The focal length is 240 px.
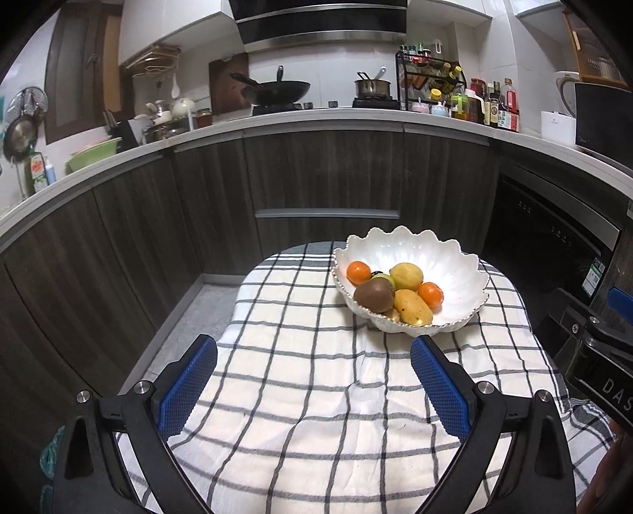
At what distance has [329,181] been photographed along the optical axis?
877mm

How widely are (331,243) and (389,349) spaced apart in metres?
0.341

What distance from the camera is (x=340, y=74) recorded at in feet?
3.397

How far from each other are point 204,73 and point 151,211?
102.4 cm

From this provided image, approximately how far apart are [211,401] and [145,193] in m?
0.878

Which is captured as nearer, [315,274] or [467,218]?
[315,274]

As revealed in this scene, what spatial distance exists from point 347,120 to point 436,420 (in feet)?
2.844

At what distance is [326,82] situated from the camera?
107.5 cm

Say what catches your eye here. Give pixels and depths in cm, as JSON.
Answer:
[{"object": "yellow mango", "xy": [414, 312], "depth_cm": 35.0}, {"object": "lemon", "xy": [405, 277], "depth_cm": 39.7}, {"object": "brown kiwi", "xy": [374, 295], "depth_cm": 33.5}, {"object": "checked cloth", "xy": [317, 395], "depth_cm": 28.3}, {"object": "white scalloped bowl", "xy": [455, 252], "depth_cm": 44.1}]

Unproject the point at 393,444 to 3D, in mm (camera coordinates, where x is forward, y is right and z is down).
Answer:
(216, 91, 201)

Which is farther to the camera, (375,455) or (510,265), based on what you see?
(510,265)

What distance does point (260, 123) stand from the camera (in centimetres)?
75.2

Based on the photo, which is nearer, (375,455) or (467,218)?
(375,455)

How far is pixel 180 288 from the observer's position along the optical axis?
1070 mm

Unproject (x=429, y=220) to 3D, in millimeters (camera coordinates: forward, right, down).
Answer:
(892, 468, -198)

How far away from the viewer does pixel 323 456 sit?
0.696ft

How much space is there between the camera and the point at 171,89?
1046mm

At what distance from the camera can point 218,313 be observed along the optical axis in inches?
44.01
